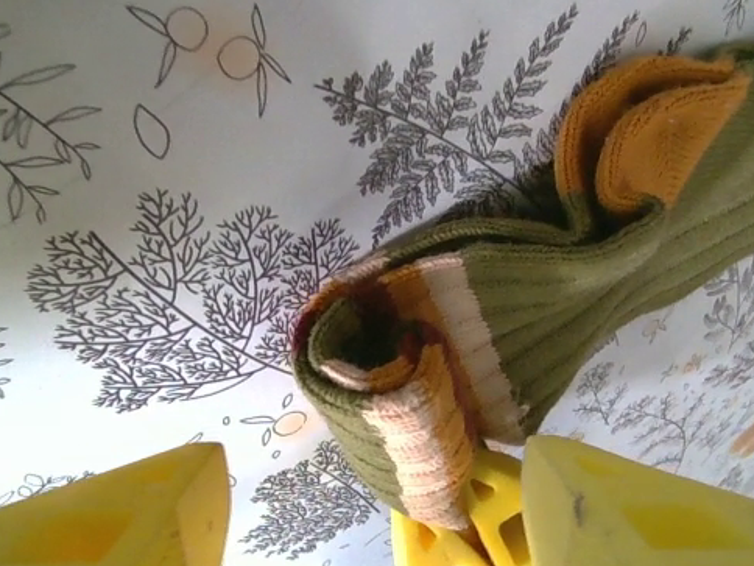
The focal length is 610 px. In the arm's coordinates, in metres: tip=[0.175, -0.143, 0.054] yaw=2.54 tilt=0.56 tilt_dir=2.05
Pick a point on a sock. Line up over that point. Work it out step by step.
Sock: at (465, 343)
Spot straight below the gripper: (267, 293)
Error right in the image ~ 0.040 m
Error up in the image ~ -0.021 m
Image right, in the arm's axes = (cos(yaw), sin(yaw)) = (cos(2.54), sin(2.54)) = (-0.824, 0.566)
Image up, in the arm's axes = (-sin(yaw), cos(yaw)) = (-0.566, -0.824)
Move = error right * image right + error up * image up = 0.040 * (-0.824, 0.566) + (-0.021) * (-0.566, -0.824) = (-0.021, 0.040) m
Target = tip + move = (0.175, -0.143) + (-0.021, 0.040) = (0.154, -0.103) m
Length of the move = sqrt((-0.021)**2 + 0.040**2) = 0.045 m
Already lined up (within 0.02 m)? 0.045 >= 0.02, so no
